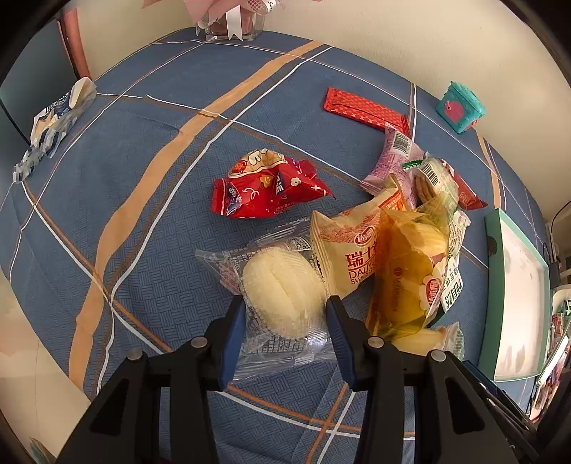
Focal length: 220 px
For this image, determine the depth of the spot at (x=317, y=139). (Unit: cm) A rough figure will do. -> 21 cm
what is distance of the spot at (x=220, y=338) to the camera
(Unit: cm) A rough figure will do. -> 8 cm
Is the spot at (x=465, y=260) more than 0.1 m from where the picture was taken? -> yes
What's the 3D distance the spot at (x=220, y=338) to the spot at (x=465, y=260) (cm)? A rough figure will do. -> 26 cm
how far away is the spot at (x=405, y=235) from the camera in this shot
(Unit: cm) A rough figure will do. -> 12 cm
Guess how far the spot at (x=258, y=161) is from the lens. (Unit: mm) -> 137 mm
